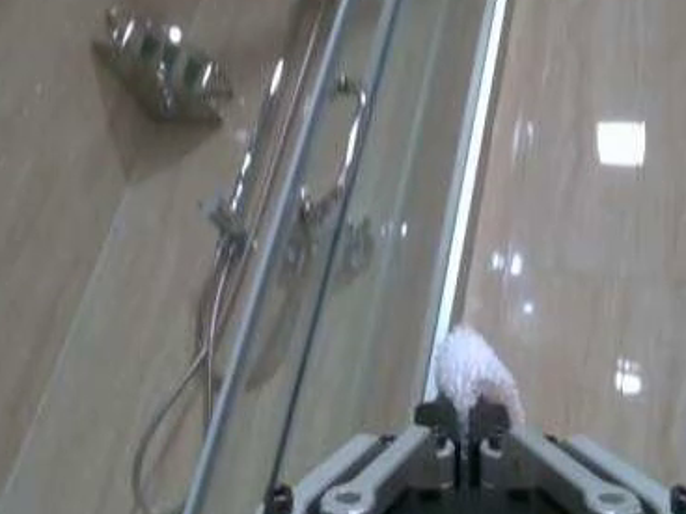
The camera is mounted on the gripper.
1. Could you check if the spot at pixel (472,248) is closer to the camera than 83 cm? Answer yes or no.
No.
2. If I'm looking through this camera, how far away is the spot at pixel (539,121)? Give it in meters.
1.147 m.
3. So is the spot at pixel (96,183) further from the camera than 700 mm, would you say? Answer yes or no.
Yes.
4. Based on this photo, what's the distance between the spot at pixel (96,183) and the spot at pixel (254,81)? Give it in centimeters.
39.8 cm.
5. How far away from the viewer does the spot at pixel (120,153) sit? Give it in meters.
1.506 m.
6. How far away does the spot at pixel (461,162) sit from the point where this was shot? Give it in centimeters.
112.0 cm.
